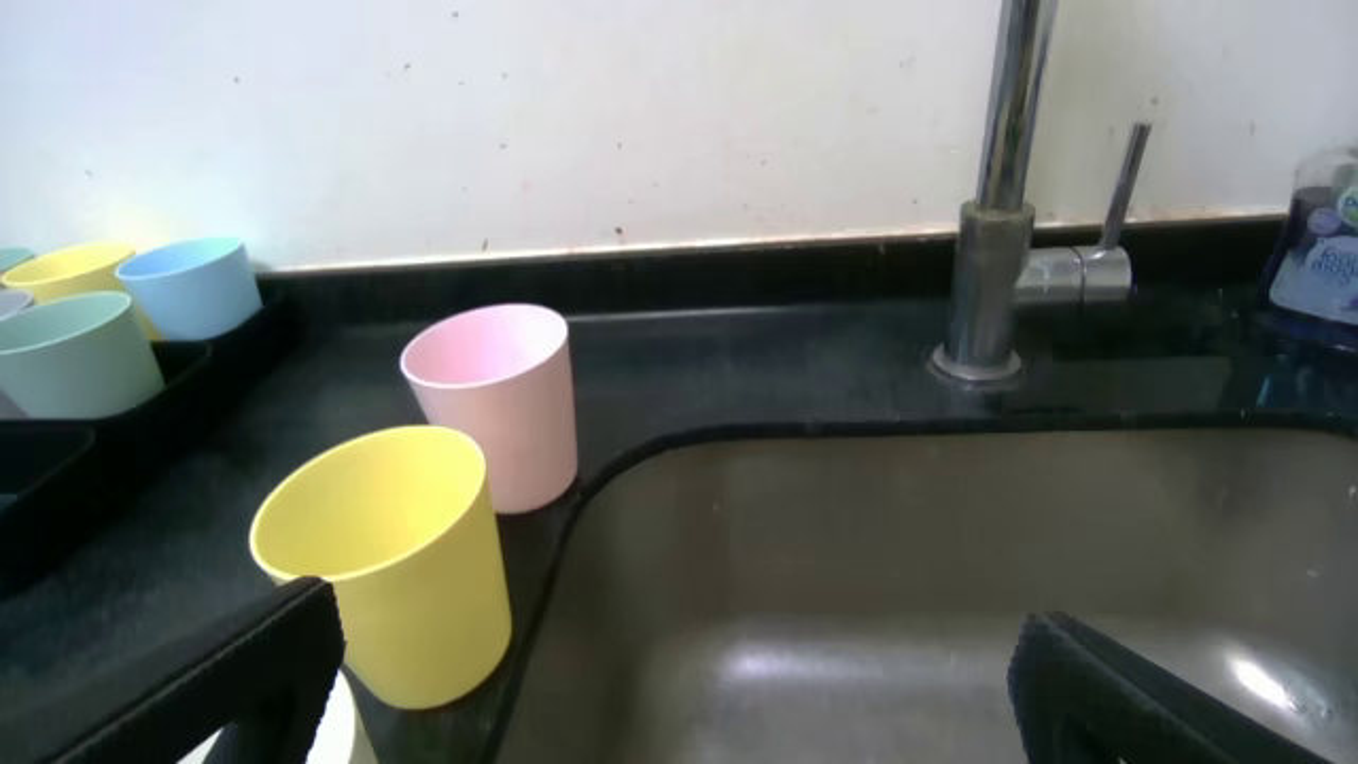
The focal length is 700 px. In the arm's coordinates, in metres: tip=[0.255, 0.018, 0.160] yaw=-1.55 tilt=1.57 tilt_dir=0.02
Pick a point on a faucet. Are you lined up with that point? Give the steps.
Faucet: pixel (998, 213)
Where the gripper would land if it went straight down: below the image
Offset right in the image ≈ 0.136 m
Offset up in the image ≈ 0.285 m
Image right, in the arm's axes = (cos(yaw), sin(yaw)) = (cos(-1.55), sin(-1.55)) = (0.021, -1.000)
Image up, in the arm's axes = (-sin(yaw), cos(yaw)) = (1.000, 0.021)
Move = offset right × image right + offset up × image up = 0.136 × (0.021, -1.000) + 0.285 × (1.000, 0.021) = (0.288, -0.130) m
New position = tip + move = (0.255, 0.018) + (0.288, -0.130) = (0.543, -0.112) m
Length of the move = √(0.288² + (-0.130)²) = 0.316 m
Lined up (within 0.02 m)? 0.316 ≥ 0.02, so no
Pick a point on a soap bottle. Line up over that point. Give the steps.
Soap bottle: pixel (1314, 242)
Where the gripper would land if it went straight down: below the image
Offset right in the image ≈ 0.308 m
Offset up in the image ≈ 0.304 m
Image right, in the arm's axes = (cos(yaw), sin(yaw)) = (cos(-1.55), sin(-1.55)) = (0.021, -1.000)
Image up, in the arm's axes = (-sin(yaw), cos(yaw)) = (1.000, 0.021)
Move = offset right × image right + offset up × image up = 0.308 × (0.021, -1.000) + 0.304 × (1.000, 0.021) = (0.310, -0.302) m
New position = tip + move = (0.255, 0.018) + (0.310, -0.302) = (0.565, -0.284) m
Length of the move = √(0.310² + (-0.302)²) = 0.433 m
Lined up already (within 0.02 m)? 0.433 ≥ 0.02, so no
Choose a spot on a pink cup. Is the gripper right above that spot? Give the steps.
Pink cup: pixel (495, 400)
Where the gripper would land if it went straight down: below the image
Offset right in the image ≈ -0.098 m
Offset up in the image ≈ 0.164 m
Image right, in the arm's axes = (cos(yaw), sin(yaw)) = (cos(-1.55), sin(-1.55)) = (0.021, -1.000)
Image up, in the arm's axes = (-sin(yaw), cos(yaw)) = (1.000, 0.021)
Move = offset right × image right + offset up × image up = -0.098 × (0.021, -1.000) + 0.164 × (1.000, 0.021) = (0.162, 0.101) m
New position = tip + move = (0.255, 0.018) + (0.162, 0.101) = (0.417, 0.119) m
Length of the move = √(0.162² + 0.101²) = 0.191 m
Lined up (within 0.02 m)? 0.191 ≥ 0.02, so no
